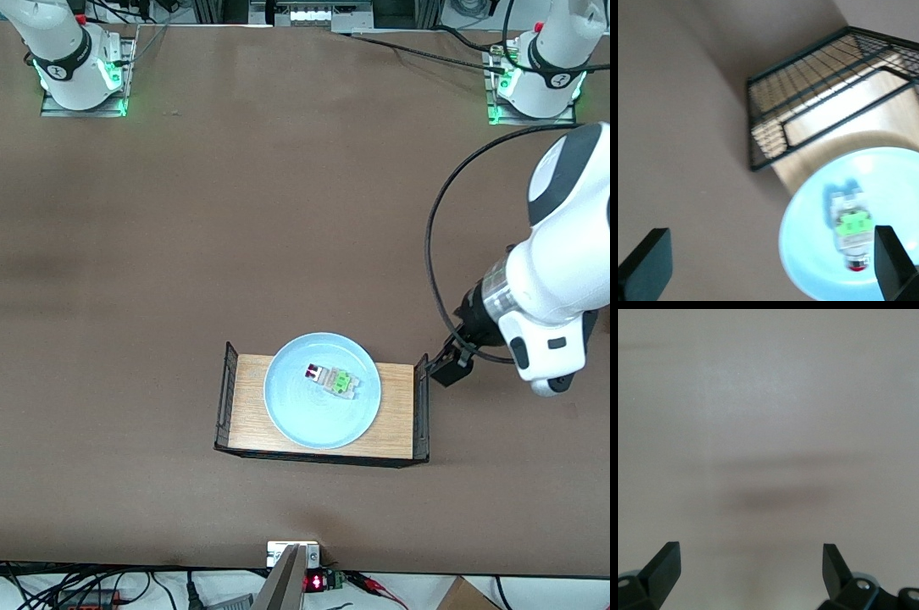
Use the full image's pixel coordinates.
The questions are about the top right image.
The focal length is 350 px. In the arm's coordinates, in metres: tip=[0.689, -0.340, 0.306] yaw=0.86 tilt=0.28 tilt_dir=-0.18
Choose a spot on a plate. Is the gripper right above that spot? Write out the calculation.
Plate: pixel (914, 193)
Going straight down, the gripper lands at: (765, 163)
Error right in the picture ≈ 0.154 m
Error up in the picture ≈ -0.093 m
Picture right, in the arm's axes = (cos(yaw), sin(yaw)) = (cos(0.86), sin(0.86)) = (0.652, 0.758)
Picture up, in the arm's axes = (-sin(yaw), cos(yaw)) = (-0.758, 0.652)
Move = error right × picture right + error up × picture up = 0.154 × (0.652, 0.758) + (-0.093) × (-0.758, 0.652) = (0.171, 0.056) m
Goal = tip + move = (0.689, -0.340) + (0.171, 0.056) = (0.860, -0.284) m
Length of the move = √(0.171² + 0.056²) = 0.180 m
Lined up (within 0.02 m)? 0.180 ≥ 0.02, so no
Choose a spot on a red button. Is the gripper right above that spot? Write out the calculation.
Red button: pixel (853, 234)
Going straight down, the gripper lands at: (765, 163)
Error right in the picture ≈ 0.082 m
Error up in the picture ≈ -0.115 m
Picture right, in the arm's axes = (cos(yaw), sin(yaw)) = (cos(0.86), sin(0.86)) = (0.652, 0.758)
Picture up, in the arm's axes = (-sin(yaw), cos(yaw)) = (-0.758, 0.652)
Move = error right × picture right + error up × picture up = 0.082 × (0.652, 0.758) + (-0.115) × (-0.758, 0.652) = (0.141, -0.013) m
Goal = tip + move = (0.689, -0.340) + (0.141, -0.013) = (0.830, -0.353) m
Length of the move = √(0.141² + (-0.013)²) = 0.142 m
Lined up (within 0.02 m)? 0.142 ≥ 0.02, so no
